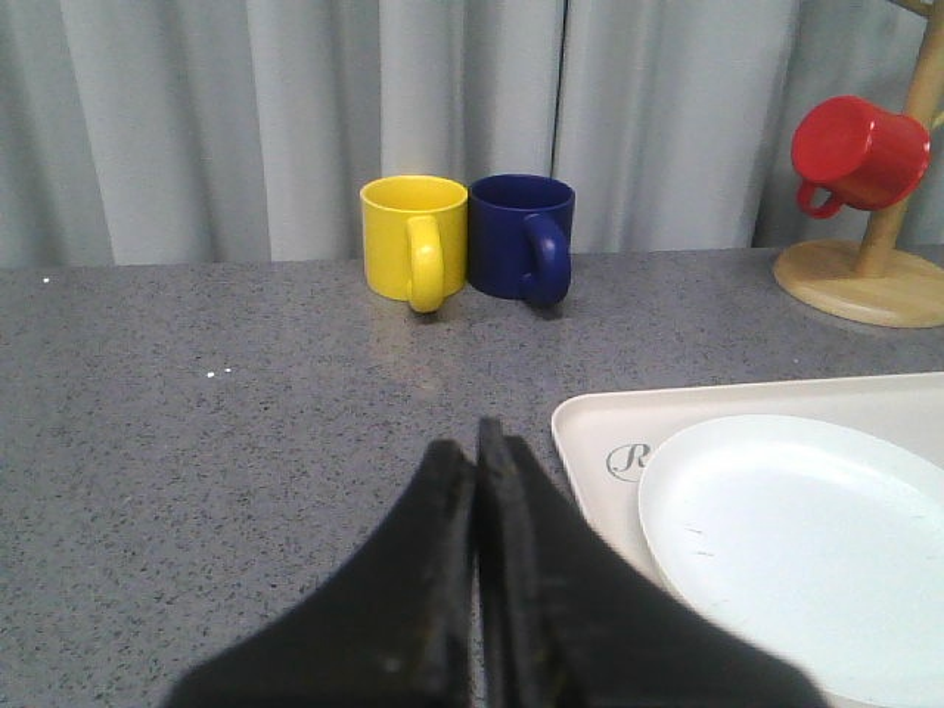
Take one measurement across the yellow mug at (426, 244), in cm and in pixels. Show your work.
Physical size ≈ 8.4 cm
Edge pixels: (365, 244), (466, 244)
Apparent size = 466 - 365 = 101 px
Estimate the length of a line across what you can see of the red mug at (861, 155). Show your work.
Physical size ≈ 8.5 cm
Edge pixels: (855, 96), (868, 210)
Apparent size = √((868 - 855)² + (210 - 96)²) = 115 px
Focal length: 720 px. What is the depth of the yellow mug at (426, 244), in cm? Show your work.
Depth = focal length · physical size / apparent size = 720 · 8.4 / 101 = 59.9 cm
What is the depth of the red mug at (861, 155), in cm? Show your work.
Depth = focal length · physical size / apparent size = 720 · 8.5 / 115 = 53.2 cm
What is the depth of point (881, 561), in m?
0.36
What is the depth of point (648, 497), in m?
0.39
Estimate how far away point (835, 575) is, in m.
0.35
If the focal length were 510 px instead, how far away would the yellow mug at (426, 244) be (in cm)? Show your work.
Depth = focal length · physical size / apparent size = 510 · 8.4 / 101 = 42.4 cm
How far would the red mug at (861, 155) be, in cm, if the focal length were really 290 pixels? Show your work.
Depth = focal length · physical size / apparent size = 290 · 8.5 / 115 = 21.4 cm
